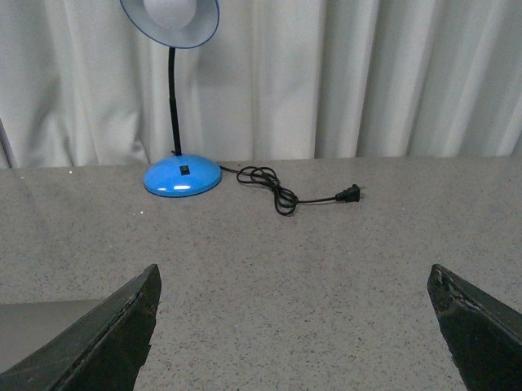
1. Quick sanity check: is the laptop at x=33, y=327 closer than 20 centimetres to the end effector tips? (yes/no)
no
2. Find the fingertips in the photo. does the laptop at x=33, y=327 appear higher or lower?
lower
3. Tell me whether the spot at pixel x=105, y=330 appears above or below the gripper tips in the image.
below
